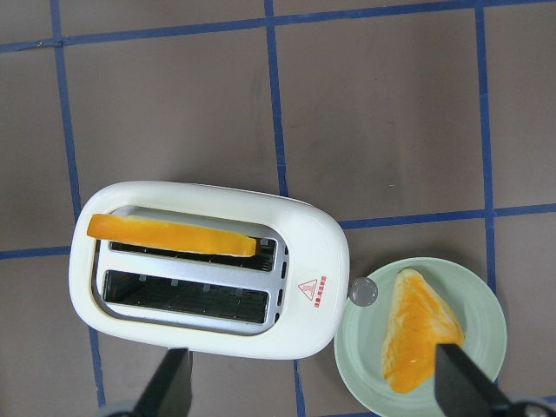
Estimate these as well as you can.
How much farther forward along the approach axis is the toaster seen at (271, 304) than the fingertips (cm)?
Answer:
16 cm
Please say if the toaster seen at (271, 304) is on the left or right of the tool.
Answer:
left
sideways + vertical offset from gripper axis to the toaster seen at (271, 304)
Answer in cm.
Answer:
left by 2 cm; down by 4 cm
